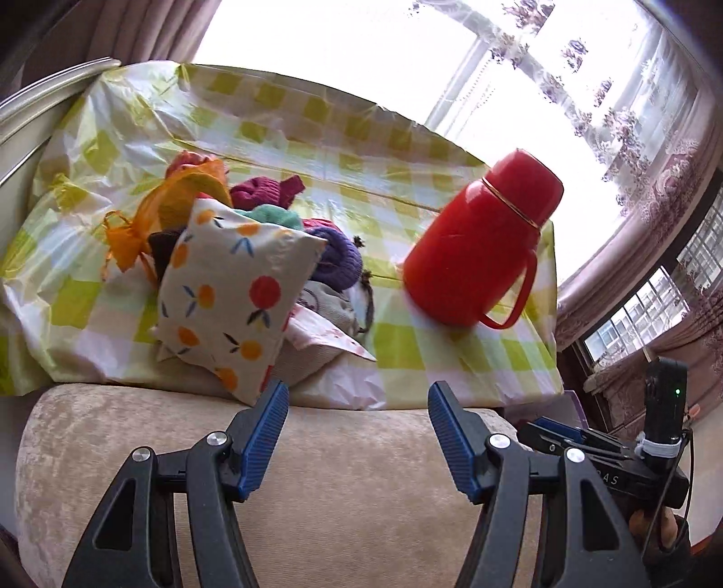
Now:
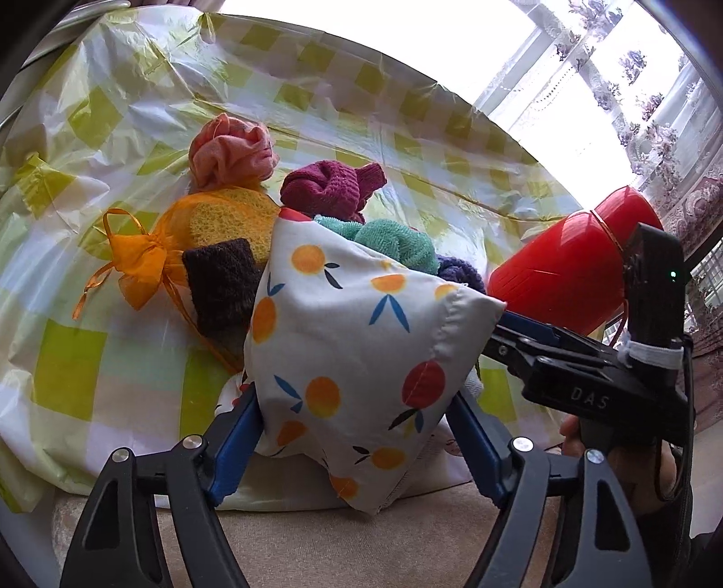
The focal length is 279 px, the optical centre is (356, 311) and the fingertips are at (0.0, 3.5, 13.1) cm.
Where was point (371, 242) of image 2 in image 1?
[254, 215]
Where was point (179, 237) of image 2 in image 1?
[148, 226]
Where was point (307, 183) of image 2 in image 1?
[240, 193]
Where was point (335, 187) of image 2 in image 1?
[259, 193]
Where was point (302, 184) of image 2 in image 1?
[238, 194]
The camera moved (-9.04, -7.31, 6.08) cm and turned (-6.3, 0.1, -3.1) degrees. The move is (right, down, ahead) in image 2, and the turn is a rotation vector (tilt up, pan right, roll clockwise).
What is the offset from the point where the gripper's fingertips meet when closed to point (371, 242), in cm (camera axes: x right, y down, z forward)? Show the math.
In image 1: (254, 215)
Lens distortion: too large to triangulate
Estimated depth ≈ 14.4 cm
Right of the camera = (x − centre x) × depth / focal length = (371 − 356) × 14.4 / 279 = 0.8 cm
Down from the camera = (y − centre y) × depth / focal length = (242 − 311) × 14.4 / 279 = -3.6 cm
From the fingertips = (right, down, depth) − fingertips = (0.8, -3.6, 14.4) − (0.0, 3.5, 13.1) = (0.8, -7.1, 1.3) cm
Is that point where the fingertips would close? no
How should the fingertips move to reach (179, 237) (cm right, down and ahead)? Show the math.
In image 1: (148, 226)
Lens distortion: too large to triangulate
Estimated depth ≈ 14.7 cm
Right of the camera ≈ -11.2 cm
Down from the camera ≈ -4.7 cm
From the fingertips = (right, down, depth) − fingertips = (-11.2, -4.7, 14.7) − (0.0, 3.5, 13.1) = (-11.2, -8.2, 1.6) cm
Is that point where the fingertips would close? no
